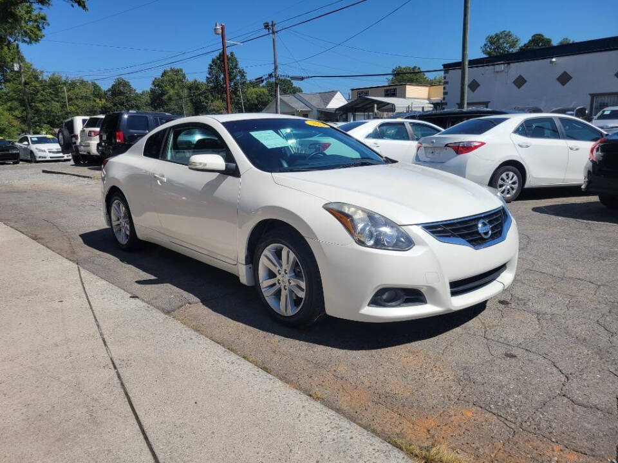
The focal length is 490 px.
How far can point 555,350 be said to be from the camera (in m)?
3.09

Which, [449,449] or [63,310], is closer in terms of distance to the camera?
[449,449]

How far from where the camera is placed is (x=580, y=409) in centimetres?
248

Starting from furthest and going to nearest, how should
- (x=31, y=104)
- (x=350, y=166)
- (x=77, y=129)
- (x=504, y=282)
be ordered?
(x=31, y=104), (x=77, y=129), (x=350, y=166), (x=504, y=282)

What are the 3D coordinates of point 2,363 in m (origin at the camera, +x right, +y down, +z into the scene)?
(-1.91, 0.82, 3.06)

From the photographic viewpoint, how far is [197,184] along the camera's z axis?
418 cm

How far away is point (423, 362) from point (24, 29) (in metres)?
34.2

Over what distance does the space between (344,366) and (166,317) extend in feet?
5.04

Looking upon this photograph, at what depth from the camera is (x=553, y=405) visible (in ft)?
8.26

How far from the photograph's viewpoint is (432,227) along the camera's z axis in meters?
3.04

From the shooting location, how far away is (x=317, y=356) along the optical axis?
3111 millimetres

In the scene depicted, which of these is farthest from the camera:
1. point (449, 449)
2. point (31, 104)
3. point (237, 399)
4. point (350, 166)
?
point (31, 104)

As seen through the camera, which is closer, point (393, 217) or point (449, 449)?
point (449, 449)

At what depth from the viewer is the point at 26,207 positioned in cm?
942

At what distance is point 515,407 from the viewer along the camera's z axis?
252 cm

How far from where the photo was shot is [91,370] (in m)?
2.97

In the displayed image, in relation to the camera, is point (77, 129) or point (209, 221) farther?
point (77, 129)

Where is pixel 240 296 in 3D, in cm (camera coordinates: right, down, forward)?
(-59, 56, 421)

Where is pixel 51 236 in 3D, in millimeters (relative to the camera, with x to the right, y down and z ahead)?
(-3531, 66, 6742)

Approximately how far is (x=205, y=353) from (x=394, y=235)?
1.42 metres

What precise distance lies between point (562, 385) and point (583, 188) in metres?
5.17

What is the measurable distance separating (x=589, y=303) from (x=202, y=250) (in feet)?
10.3

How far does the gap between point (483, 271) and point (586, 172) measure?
485 centimetres
